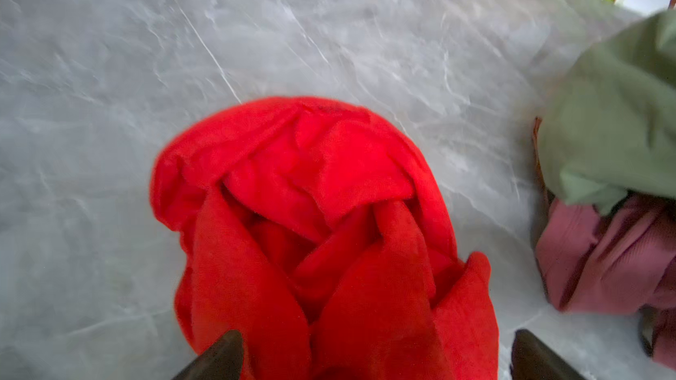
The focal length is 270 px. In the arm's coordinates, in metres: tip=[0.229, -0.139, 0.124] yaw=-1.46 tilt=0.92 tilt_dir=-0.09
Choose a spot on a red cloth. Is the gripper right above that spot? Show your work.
Red cloth: at (325, 221)
Where the gripper would land: (333, 338)
Gap right in the image: about -0.017 m
Gap up in the image: about 0.058 m
Image right, in the arm's axes = (cos(yaw), sin(yaw)) = (cos(-1.46), sin(-1.46)) = (0.111, -0.994)
Image up, in the arm's axes = (-sin(yaw), cos(yaw)) = (0.994, 0.111)
Move = gap right * image right + gap up * image up = -0.017 * (0.111, -0.994) + 0.058 * (0.994, 0.111) = (0.056, 0.023) m
Goal = tip + move = (0.229, -0.139) + (0.056, 0.023) = (0.285, -0.116) m
Distance to move = sqrt(0.056^2 + 0.023^2) = 0.061 m
Lined up (within 0.02 m)? 0.061 >= 0.02, so no
